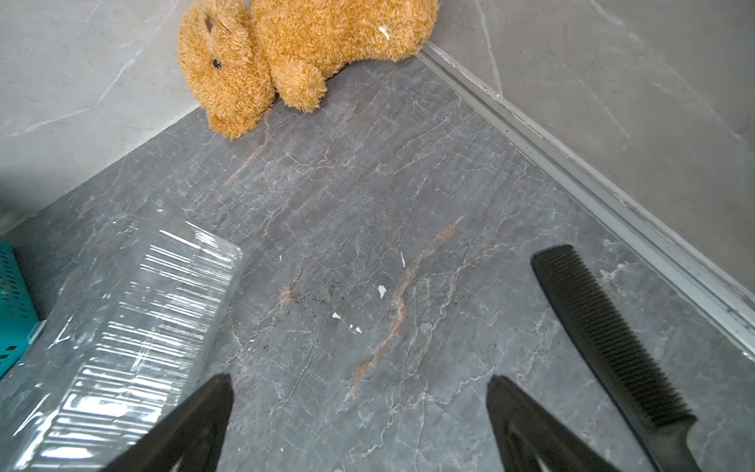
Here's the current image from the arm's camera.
Question: Lateral offset, tool tip to the brown teddy bear, in mm? No need to be exact. Spell it out.
Answer: Left: one hundred one millimetres.

Question: up or down in the cam view to aim at the brown teddy bear
Answer: Up.

